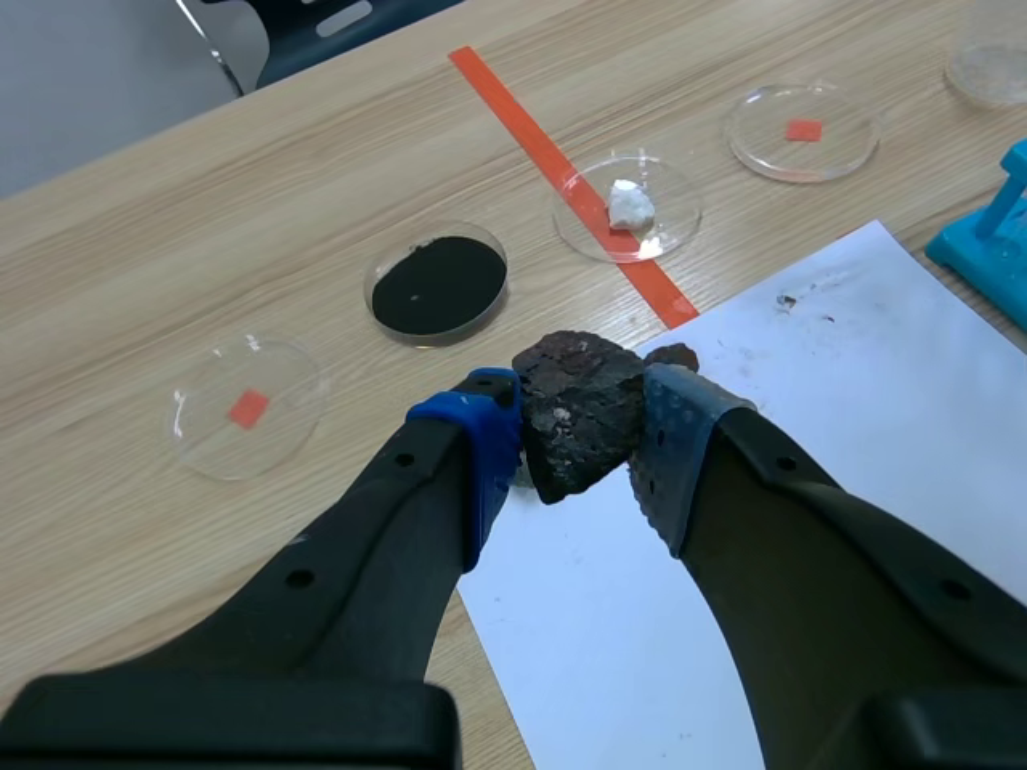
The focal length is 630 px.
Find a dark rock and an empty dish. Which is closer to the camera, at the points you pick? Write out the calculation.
Dark rock: pixel (565, 400), depth ≈ 12.0 cm
Empty dish: pixel (241, 406), depth ≈ 36.4 cm
Compare the depths: 12.0 < 36.4
Closer: dark rock
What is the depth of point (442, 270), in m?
0.390
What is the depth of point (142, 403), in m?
0.377
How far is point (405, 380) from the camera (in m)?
0.357
